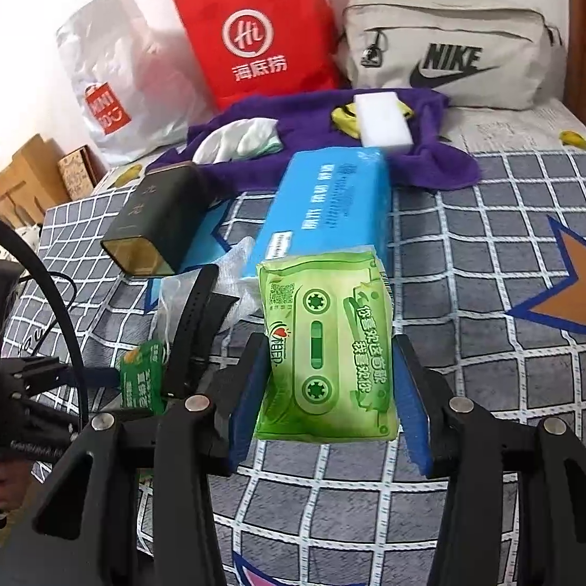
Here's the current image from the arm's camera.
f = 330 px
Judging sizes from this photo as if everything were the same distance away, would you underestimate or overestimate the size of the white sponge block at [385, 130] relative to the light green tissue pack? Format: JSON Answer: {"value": "underestimate"}
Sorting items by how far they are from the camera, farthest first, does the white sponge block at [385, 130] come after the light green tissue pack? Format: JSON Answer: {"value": "no"}
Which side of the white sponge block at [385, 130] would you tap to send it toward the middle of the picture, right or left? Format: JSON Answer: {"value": "right"}
